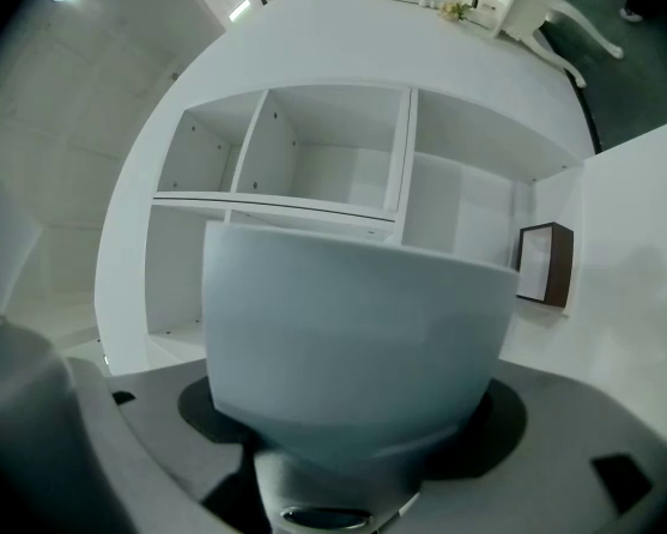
The picture puts pixel (323, 210) at a depth of 12.2 in.
The direct distance between pixel (196, 186) and pixel (323, 210) works out to 20.3 in.
The distance between the lens and pixel (413, 174) is 19.9 in.
The vector from pixel (284, 126) to pixel (210, 119) has a length of 10.4 in.
Pixel (238, 220) lies at a distance from pixel (383, 149) of about 18.3 in.
The z-distance from the camera to pixel (284, 126) is 16.1 in.
Measured from the camera, the closer of pixel (383, 149) and pixel (238, 220) is pixel (238, 220).
